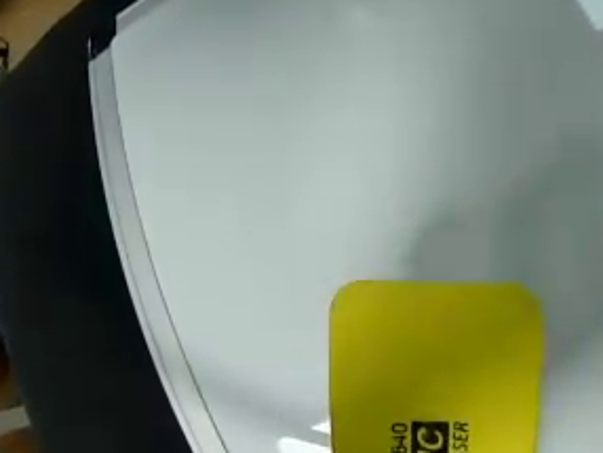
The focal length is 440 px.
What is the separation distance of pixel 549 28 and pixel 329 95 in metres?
0.100

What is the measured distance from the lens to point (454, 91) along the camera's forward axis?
16.6cm

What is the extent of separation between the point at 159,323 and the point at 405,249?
0.372 ft

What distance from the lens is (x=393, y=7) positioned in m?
0.180

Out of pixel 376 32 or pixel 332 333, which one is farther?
pixel 376 32

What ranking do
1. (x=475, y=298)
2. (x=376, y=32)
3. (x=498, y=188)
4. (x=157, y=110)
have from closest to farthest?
(x=475, y=298), (x=498, y=188), (x=376, y=32), (x=157, y=110)

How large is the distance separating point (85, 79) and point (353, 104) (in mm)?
168

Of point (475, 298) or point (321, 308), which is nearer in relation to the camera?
point (475, 298)

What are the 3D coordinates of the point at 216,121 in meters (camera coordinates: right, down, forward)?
(-0.040, -0.047, 0.196)

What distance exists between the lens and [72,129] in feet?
0.755

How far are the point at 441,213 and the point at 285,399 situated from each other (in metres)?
0.095

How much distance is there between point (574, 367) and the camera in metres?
0.136

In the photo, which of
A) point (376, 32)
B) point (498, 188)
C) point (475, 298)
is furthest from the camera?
point (376, 32)

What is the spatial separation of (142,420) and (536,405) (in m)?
0.180

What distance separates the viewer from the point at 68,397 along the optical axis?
211mm

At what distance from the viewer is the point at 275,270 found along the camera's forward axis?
177 mm

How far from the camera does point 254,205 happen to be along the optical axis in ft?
0.603

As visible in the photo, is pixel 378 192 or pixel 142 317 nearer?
pixel 378 192

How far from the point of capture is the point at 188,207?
19.4cm

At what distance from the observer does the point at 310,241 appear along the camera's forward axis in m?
0.174

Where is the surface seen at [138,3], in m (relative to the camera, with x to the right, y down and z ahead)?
(-0.106, -0.131, 0.231)

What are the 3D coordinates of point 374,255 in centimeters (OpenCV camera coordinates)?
(2.7, 1.1, 16.5)

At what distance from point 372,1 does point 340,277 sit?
124 millimetres
